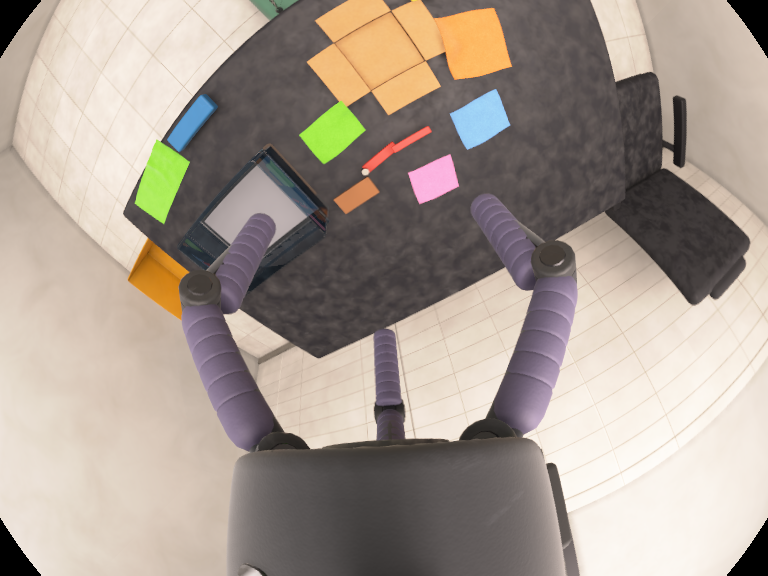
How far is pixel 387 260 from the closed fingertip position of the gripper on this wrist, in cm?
64.0

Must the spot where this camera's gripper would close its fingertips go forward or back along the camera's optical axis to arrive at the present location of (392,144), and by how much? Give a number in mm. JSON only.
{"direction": "forward", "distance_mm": 399}

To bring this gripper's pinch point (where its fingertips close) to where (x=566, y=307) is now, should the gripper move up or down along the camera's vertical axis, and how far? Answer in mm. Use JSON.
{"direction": "down", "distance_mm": 17}

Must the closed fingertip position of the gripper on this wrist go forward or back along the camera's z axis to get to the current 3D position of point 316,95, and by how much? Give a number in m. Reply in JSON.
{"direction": "forward", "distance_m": 0.309}

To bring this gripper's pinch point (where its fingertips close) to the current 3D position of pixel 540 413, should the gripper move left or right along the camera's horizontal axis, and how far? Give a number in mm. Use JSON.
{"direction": "right", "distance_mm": 39}

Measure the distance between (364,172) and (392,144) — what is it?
88 mm

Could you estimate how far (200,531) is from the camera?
962 mm

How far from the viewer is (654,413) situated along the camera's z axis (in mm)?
603

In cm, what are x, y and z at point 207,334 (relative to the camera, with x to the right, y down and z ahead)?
(-4.7, 1.2, 6.0)

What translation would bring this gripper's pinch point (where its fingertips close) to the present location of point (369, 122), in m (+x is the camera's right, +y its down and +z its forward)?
(-0.027, -0.338, 0.366)

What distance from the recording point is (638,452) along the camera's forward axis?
0.566m

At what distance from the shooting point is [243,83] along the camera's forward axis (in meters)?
0.387

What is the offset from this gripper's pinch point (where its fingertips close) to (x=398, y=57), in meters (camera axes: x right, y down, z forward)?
(0.032, -0.442, 0.265)

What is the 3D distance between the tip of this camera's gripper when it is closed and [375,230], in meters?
0.579

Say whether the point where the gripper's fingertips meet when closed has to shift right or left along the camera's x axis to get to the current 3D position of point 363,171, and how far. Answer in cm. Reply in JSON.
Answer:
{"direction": "left", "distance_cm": 4.2}

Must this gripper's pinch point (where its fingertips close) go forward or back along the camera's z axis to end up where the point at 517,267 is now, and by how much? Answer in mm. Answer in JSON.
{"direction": "back", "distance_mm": 55}

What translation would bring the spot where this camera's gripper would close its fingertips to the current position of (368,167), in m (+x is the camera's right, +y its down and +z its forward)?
(-0.031, -0.258, 0.432)

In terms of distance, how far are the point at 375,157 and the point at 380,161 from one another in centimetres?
1.5

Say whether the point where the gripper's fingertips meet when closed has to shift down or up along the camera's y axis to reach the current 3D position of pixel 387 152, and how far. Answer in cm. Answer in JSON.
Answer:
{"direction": "up", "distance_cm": 28.6}
